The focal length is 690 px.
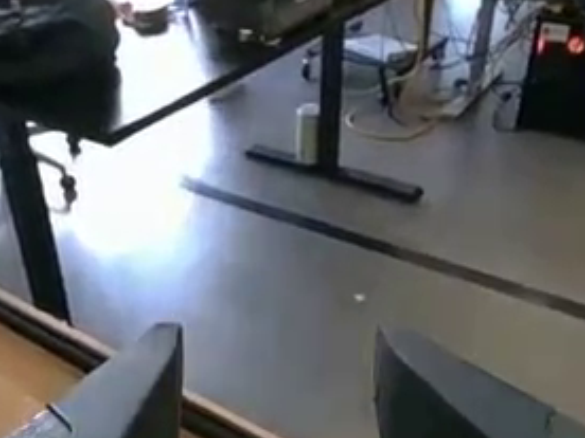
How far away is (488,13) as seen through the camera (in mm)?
3269

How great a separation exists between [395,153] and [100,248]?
1307mm

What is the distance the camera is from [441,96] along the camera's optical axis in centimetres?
338.9

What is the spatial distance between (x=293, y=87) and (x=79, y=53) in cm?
236.9

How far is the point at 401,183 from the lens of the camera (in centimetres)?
270.8

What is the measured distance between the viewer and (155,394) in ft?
0.250

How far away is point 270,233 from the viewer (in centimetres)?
240.0

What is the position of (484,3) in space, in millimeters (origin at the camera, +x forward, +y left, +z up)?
(3259, -863, 985)

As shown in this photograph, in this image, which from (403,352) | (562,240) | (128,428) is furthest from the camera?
(562,240)

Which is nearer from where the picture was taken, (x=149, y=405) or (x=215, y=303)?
(x=149, y=405)

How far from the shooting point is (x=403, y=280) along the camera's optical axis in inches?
85.79

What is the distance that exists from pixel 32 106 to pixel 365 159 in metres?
1.836

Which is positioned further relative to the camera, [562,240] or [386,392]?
[562,240]

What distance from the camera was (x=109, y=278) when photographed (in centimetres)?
217.0

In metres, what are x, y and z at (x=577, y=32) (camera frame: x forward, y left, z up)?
(2.932, -1.146, 0.756)

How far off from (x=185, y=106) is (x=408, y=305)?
1.079m

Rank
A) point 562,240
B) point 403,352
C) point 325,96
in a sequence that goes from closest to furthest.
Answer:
1. point 403,352
2. point 562,240
3. point 325,96

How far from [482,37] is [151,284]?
206.8 centimetres

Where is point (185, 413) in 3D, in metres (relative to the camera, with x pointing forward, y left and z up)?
(0.661, 0.106, -0.191)

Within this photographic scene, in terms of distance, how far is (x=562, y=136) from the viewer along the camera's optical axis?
3081mm

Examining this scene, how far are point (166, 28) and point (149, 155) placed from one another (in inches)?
53.94

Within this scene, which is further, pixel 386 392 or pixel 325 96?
pixel 325 96

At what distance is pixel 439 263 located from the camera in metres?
2.260
